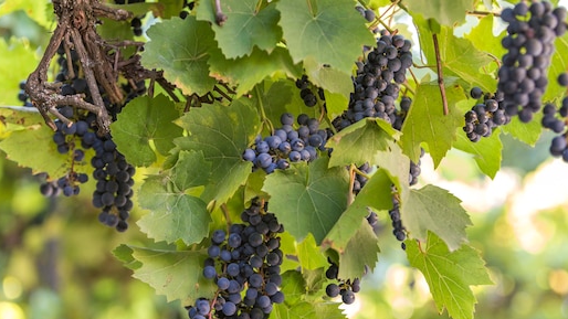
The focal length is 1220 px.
* **the grapevine stem at (440, 76) end-to-end length (meters):** 0.08
* **the ripening grape bunch at (238, 301) camera distance (meters):** 1.24
* **line length the grapevine stem at (440, 76) to the ripening grape bunch at (238, 301) (meters):** 0.30
* **depth to the grapevine stem at (440, 76) (meters):** 1.22
